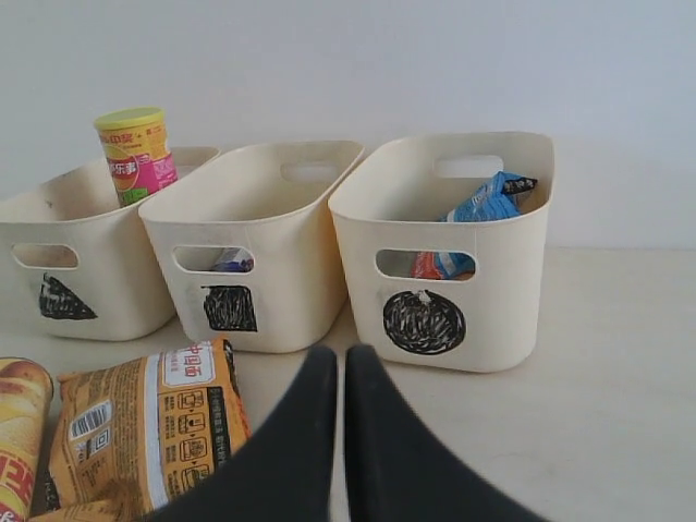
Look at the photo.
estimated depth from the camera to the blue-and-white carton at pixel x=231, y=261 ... 595 millimeters.
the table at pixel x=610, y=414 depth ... 399 millimeters.
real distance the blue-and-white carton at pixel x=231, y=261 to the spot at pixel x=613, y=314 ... 390 millimeters.
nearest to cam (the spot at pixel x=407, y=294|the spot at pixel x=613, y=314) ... The spot at pixel x=407, y=294.
